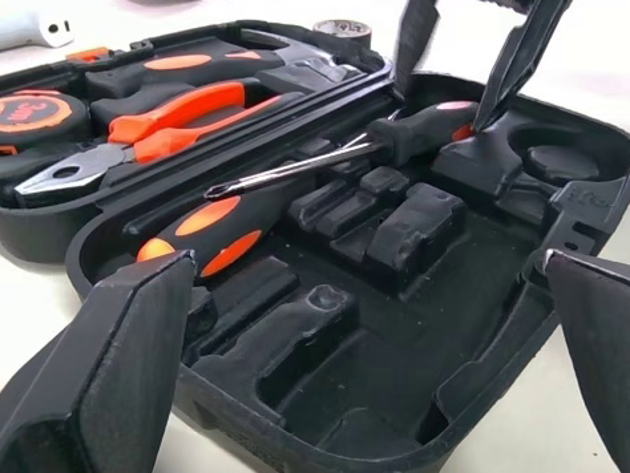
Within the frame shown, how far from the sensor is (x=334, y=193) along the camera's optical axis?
0.709 ft

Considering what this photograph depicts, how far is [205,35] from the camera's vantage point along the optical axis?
0.35 meters

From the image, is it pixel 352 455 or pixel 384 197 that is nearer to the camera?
pixel 352 455

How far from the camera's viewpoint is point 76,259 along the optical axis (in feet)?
0.54

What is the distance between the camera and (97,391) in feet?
0.20

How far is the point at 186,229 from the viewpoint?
0.18 meters

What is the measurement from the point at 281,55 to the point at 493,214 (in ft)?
0.58

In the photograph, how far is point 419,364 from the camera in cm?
16.3

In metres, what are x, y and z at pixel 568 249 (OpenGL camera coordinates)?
(0.091, -0.005, -0.185)

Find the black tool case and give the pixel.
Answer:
[537,251]

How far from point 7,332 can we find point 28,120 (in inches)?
4.31

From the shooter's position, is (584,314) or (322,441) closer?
(584,314)

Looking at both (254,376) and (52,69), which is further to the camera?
(52,69)

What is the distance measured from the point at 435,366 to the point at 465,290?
0.131ft

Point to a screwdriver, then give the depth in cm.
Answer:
[415,133], 24.3 cm

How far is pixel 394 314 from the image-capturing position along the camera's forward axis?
181 mm

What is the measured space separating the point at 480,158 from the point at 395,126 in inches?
1.64

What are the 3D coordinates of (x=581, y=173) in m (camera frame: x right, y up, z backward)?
(0.126, 0.030, -0.243)

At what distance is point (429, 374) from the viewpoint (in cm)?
16.0
